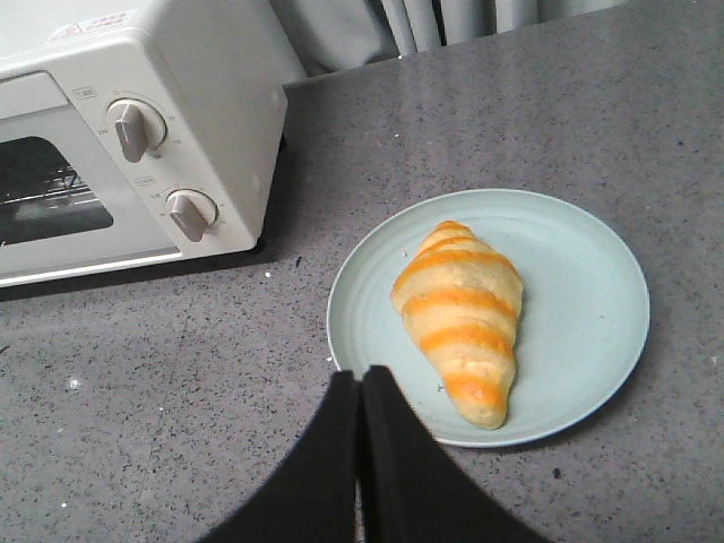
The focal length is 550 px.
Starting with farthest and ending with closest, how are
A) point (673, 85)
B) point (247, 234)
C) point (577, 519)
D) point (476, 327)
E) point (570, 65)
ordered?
1. point (570, 65)
2. point (673, 85)
3. point (247, 234)
4. point (476, 327)
5. point (577, 519)

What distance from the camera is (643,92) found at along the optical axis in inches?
19.26

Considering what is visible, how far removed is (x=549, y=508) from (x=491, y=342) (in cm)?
8.9

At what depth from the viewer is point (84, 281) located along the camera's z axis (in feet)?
1.654

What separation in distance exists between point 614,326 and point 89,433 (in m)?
0.357

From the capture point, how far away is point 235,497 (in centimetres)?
33.4

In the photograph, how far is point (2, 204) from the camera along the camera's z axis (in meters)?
0.453

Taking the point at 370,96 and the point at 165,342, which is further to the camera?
the point at 370,96

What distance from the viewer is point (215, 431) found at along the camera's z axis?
1.205 feet

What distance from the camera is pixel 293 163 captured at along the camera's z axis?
1.811 feet

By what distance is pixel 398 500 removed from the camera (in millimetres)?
69

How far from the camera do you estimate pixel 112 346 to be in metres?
0.441

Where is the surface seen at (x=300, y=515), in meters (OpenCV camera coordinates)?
(-0.008, 0.030, 0.066)

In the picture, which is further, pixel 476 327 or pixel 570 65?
pixel 570 65

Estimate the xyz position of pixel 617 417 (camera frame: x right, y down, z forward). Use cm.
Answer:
(13.9, 8.8, 30.9)

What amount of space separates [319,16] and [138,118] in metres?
0.376

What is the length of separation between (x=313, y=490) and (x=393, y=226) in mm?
355

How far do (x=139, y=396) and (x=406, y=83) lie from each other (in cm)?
40.6

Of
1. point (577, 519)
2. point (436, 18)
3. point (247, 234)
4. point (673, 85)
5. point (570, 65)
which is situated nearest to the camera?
point (577, 519)

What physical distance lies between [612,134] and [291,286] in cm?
29.3

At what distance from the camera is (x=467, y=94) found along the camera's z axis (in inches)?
21.91

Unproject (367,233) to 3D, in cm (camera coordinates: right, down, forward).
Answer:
(0.1, -2.2, 45.8)

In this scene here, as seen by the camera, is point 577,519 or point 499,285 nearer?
point 577,519
